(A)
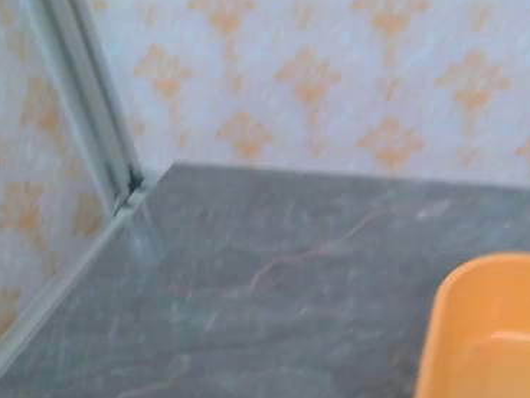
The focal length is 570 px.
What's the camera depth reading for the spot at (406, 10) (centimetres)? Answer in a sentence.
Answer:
In this image, the depth of the spot at (406, 10) is roughly 44.7 centimeters.
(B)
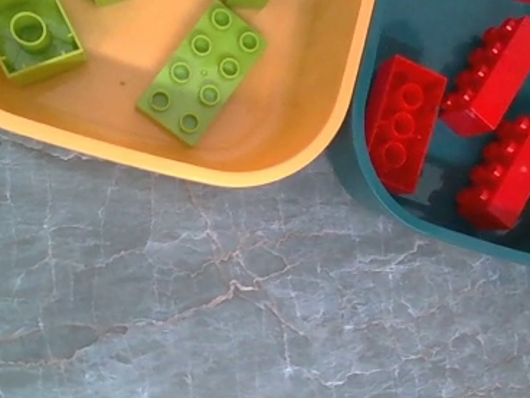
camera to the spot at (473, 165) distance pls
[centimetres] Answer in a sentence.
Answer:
The z-distance from the camera to the spot at (473, 165) is 31.9 centimeters.
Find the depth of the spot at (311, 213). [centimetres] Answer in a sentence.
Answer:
Measured from the camera, the spot at (311, 213) is 29.8 centimeters away.
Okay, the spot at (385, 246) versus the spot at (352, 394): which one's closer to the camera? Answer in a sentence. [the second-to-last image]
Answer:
Of the spot at (385, 246) and the spot at (352, 394), nearest the camera position is the spot at (352, 394).
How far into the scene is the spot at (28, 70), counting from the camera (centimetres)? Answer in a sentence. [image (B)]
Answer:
From the look of it, the spot at (28, 70) is 24.5 centimeters from the camera.
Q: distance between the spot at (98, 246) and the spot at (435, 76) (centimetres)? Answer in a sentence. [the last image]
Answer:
The distance of the spot at (98, 246) from the spot at (435, 76) is about 18.6 centimeters.
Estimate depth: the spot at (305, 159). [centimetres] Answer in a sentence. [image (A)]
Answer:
The z-distance from the camera to the spot at (305, 159) is 55.8 centimeters.
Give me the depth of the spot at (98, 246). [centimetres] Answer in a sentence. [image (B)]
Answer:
The distance from the camera to the spot at (98, 246) is 27.3 centimeters.
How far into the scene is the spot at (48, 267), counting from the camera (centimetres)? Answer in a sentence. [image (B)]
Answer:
The spot at (48, 267) lies at roughly 26.8 centimeters from the camera.
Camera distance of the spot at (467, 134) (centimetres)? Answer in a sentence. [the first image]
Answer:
The picture puts the spot at (467, 134) at a depth of 48.6 centimeters.
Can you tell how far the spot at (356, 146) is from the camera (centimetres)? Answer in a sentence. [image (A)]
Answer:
The spot at (356, 146) appears at a camera distance of 53.1 centimeters.
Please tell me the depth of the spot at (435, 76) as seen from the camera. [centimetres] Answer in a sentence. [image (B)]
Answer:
The spot at (435, 76) lies at roughly 28.8 centimeters from the camera.
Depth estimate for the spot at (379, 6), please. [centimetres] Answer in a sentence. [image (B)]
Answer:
The depth at the spot at (379, 6) is 24.0 centimeters.
